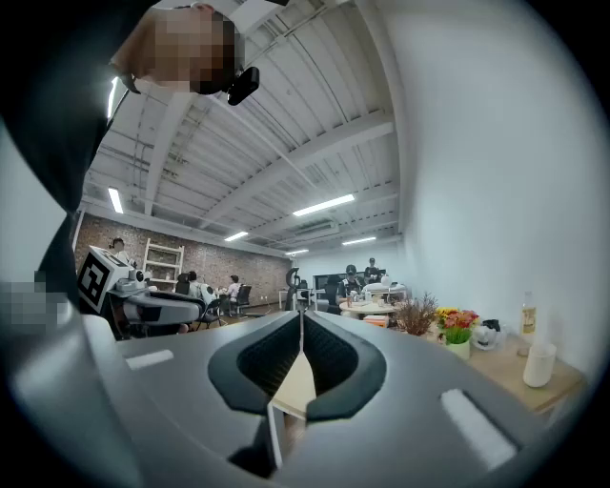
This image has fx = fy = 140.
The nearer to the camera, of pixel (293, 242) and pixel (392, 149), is pixel (392, 149).
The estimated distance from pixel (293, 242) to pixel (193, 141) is 450 cm.
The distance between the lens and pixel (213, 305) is 233 cm.
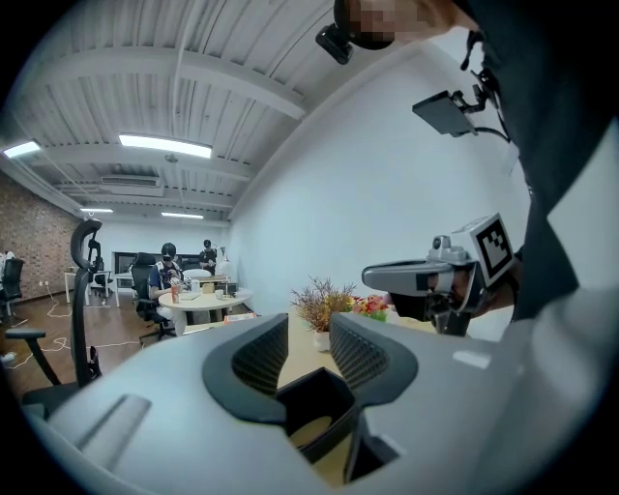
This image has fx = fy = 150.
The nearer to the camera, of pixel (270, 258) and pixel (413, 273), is pixel (413, 273).
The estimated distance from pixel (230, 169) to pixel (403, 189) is 296 cm.
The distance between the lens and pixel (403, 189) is 82 cm.
